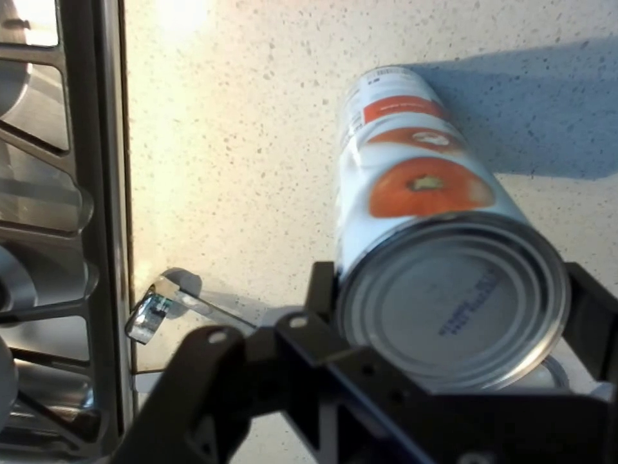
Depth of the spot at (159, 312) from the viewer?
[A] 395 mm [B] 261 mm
[A] 395 mm
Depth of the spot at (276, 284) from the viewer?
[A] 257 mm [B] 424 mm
[B] 424 mm
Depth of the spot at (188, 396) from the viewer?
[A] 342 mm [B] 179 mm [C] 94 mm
[C] 94 mm
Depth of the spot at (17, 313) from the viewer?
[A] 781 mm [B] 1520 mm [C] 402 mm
[C] 402 mm
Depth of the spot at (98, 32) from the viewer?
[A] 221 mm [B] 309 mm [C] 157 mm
[B] 309 mm
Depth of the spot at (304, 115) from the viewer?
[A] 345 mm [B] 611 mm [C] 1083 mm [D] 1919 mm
[A] 345 mm
